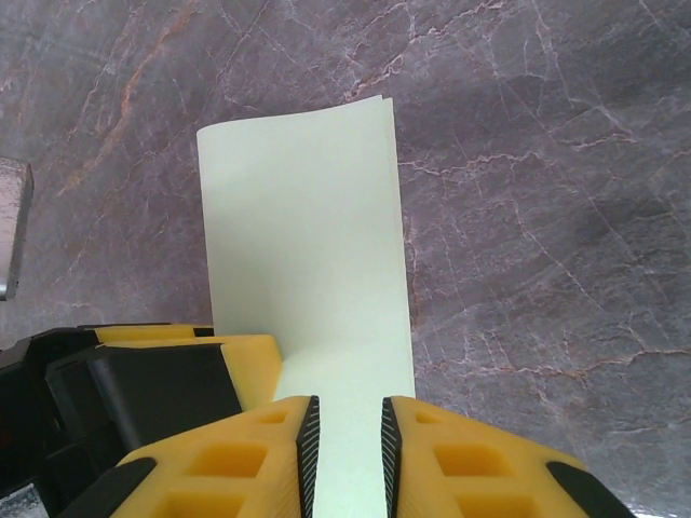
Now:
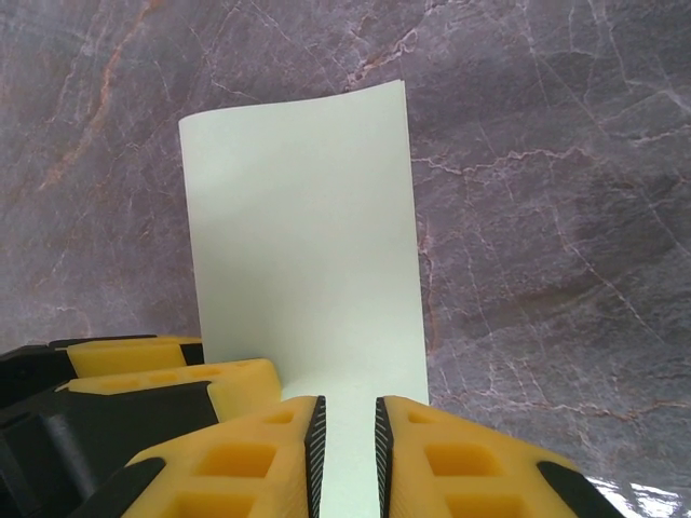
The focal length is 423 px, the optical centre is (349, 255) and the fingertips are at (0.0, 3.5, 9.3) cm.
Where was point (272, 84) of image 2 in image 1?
[279, 100]
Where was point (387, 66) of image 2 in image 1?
[377, 85]
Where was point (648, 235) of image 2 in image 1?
[588, 223]
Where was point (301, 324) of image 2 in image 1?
[302, 308]
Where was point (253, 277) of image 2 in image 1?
[260, 268]
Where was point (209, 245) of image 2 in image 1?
[221, 239]
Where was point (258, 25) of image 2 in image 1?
[267, 49]
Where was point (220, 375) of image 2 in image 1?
[231, 341]
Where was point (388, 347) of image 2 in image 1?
[378, 326]
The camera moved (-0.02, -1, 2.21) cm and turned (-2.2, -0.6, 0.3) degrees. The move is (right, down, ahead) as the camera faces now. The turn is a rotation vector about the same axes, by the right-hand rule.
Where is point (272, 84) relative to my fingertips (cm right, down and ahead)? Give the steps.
Match in image 1: (279, 100)
Lens distortion: small, but the point shifts too little to triangulate reliably
Estimated depth ≈ 16.1 cm
Right of the camera = (x − centre x) × depth ÷ focal length = (272 − 349) × 16.1 ÷ 423 = -2.9 cm
Down from the camera = (y − centre y) × depth ÷ focal length = (84 − 255) × 16.1 ÷ 423 = -6.5 cm
Offset = (right, down, depth) − fingertips = (-2.9, -6.5, 16.1) − (0.0, 3.5, 9.3) = (-2.9, -10.0, 6.8) cm
If I closed now, would that point be between the fingertips? no
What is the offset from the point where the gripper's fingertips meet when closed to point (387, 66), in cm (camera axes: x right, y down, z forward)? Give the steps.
Match in image 1: (377, 85)
Lens distortion: small
With the camera's turn undone = (377, 85) rotated by (2.2, 0.6, -0.3) degrees = (381, 66)
Disparity in x = 381 − 387 = -6 px, too small to triangulate
Estimated depth ≈ 13.5 cm
Right of the camera = (x − centre x) × depth ÷ focal length = (387 − 349) × 13.5 ÷ 423 = 1.2 cm
Down from the camera = (y − centre y) × depth ÷ focal length = (66 − 255) × 13.5 ÷ 423 = -6.0 cm
Offset = (right, down, depth) − fingertips = (1.2, -6.0, 13.5) − (0.0, 3.5, 9.3) = (1.2, -9.5, 4.2) cm
If I closed now, would that point be between the fingertips? no
